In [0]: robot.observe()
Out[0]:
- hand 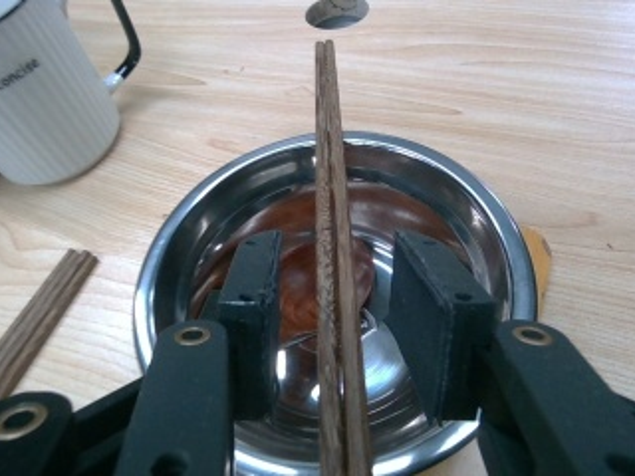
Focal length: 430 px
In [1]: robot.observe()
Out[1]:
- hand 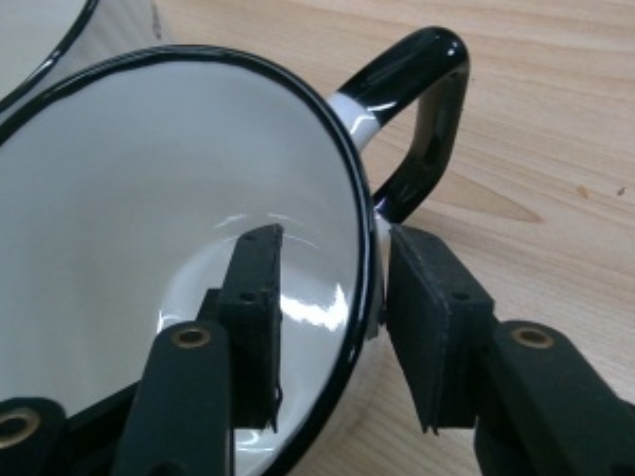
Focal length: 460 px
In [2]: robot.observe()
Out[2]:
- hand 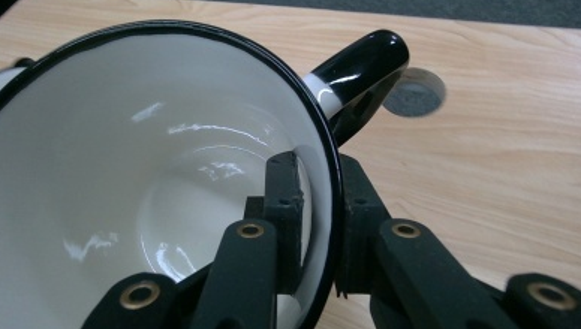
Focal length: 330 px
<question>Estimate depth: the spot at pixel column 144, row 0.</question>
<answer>38.8 cm</answer>
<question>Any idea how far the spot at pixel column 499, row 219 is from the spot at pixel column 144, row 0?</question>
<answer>42.8 cm</answer>
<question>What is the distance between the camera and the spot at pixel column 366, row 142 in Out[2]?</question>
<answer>23.8 cm</answer>
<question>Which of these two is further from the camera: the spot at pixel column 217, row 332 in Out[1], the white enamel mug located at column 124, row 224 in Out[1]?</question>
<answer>The white enamel mug located at column 124, row 224 in Out[1]</answer>
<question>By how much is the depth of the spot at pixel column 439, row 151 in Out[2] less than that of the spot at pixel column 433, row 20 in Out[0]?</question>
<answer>8.7 cm</answer>
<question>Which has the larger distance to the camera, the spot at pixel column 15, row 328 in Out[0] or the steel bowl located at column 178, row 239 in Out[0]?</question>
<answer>The spot at pixel column 15, row 328 in Out[0]</answer>
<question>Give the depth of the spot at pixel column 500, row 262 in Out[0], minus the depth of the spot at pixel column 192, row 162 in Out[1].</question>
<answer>3.5 cm</answer>
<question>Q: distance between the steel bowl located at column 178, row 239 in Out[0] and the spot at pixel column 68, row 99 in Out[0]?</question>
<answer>13.5 cm</answer>
